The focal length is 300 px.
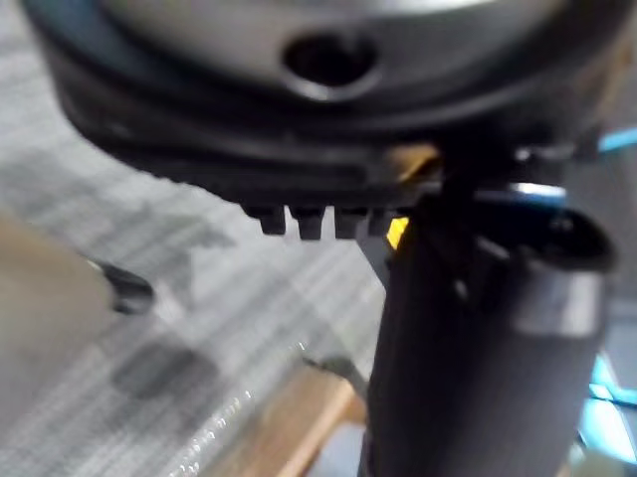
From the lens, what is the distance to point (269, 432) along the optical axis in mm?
561

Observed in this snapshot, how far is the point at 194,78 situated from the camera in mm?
43

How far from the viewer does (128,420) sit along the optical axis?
52.5 cm

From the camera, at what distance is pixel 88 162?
52.2 centimetres

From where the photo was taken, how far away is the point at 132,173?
0.56 meters

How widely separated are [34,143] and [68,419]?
0.46 m

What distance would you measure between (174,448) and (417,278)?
2.288 feet

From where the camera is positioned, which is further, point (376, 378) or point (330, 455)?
point (330, 455)

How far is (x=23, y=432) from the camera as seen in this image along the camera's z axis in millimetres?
447

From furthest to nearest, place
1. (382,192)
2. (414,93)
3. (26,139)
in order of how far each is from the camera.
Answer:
1. (26,139)
2. (382,192)
3. (414,93)

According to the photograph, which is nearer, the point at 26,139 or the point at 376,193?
the point at 376,193

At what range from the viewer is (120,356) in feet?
1.72

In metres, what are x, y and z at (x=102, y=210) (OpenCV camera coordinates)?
(-0.409, -0.079, 0.527)

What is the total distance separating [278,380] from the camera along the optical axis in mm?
679

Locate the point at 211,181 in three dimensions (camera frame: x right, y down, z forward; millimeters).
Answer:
(-26, -16, 63)

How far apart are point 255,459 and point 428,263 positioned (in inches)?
24.12

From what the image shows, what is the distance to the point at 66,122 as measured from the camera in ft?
1.68

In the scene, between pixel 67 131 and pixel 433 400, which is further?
pixel 67 131

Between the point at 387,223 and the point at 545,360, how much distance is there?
0.07m

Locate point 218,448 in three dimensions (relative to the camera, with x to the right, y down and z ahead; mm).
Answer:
(-227, 388, 594)

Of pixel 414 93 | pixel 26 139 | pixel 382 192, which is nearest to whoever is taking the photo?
pixel 414 93

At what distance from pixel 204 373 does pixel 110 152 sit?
645mm

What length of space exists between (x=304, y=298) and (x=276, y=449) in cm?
32.5
